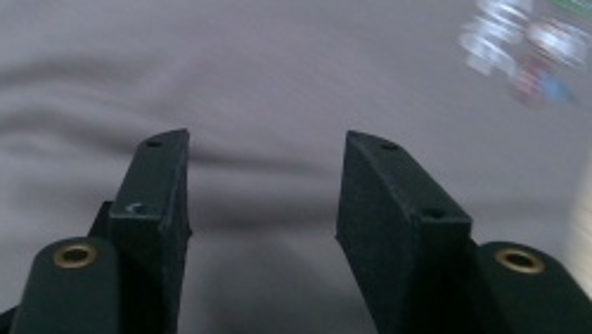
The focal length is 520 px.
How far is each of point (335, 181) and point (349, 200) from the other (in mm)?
62

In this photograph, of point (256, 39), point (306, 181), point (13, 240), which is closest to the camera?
point (13, 240)

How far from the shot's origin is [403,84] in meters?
0.185

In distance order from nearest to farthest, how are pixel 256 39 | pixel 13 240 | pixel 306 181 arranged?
pixel 13 240
pixel 306 181
pixel 256 39

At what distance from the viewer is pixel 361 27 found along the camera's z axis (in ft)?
0.639

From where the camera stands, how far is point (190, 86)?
0.171m

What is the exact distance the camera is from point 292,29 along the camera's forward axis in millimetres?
190

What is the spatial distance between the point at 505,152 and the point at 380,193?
10.7 cm

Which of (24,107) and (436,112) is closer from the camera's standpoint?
(24,107)

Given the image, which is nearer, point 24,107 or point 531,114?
point 24,107

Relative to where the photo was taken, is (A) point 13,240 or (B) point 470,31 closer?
(A) point 13,240

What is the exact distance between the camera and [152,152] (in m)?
0.090

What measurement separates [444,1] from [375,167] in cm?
14.2

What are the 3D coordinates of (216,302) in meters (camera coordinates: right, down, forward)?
(-0.022, 0.037, 0.141)

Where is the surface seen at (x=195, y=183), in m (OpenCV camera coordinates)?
(-0.031, 0.005, 0.156)

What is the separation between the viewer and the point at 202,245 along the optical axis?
0.148m

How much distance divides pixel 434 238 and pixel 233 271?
0.082m

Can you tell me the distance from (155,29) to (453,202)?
0.448 ft

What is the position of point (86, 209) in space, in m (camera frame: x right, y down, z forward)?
(-0.062, 0.013, 0.146)

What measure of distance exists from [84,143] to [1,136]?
27 millimetres

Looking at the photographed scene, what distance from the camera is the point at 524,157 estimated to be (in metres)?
0.179

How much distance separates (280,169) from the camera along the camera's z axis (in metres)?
0.163

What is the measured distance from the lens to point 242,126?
168 millimetres
